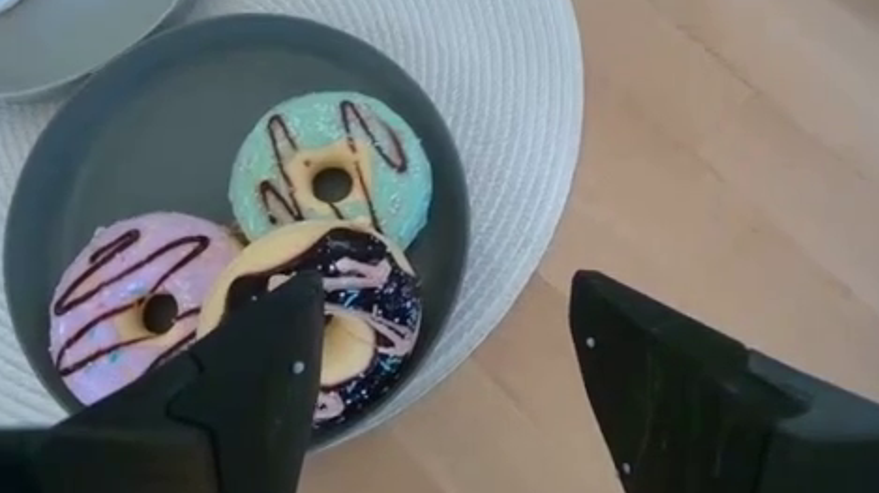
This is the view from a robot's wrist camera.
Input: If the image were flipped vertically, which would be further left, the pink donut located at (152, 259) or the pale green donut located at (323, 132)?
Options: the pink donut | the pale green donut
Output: the pink donut
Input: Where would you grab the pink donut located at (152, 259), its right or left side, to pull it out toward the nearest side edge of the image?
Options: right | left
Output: left
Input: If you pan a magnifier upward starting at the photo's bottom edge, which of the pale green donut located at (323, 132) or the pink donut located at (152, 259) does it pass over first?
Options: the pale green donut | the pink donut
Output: the pink donut
